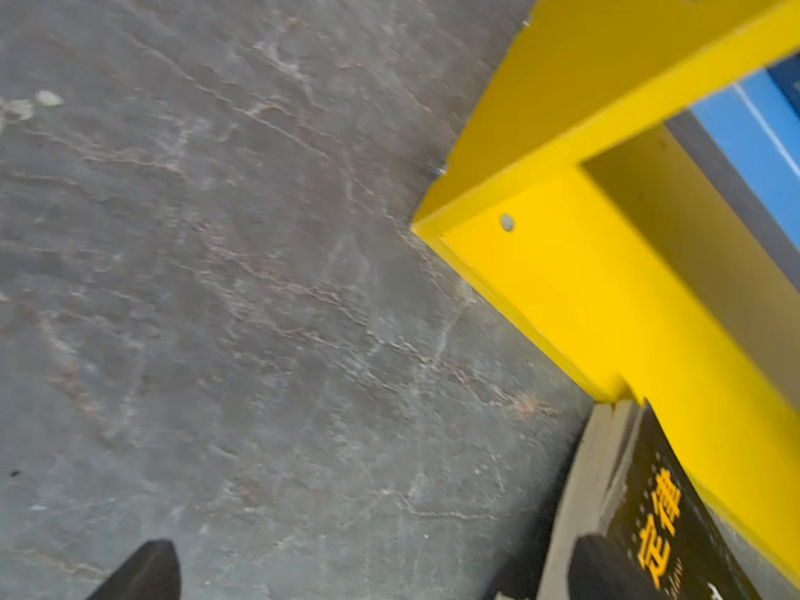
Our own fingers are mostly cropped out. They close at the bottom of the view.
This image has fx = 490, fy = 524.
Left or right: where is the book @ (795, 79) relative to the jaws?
Right
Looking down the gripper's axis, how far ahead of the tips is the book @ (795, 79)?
81 mm
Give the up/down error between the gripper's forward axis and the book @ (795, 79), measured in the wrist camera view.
77 mm up
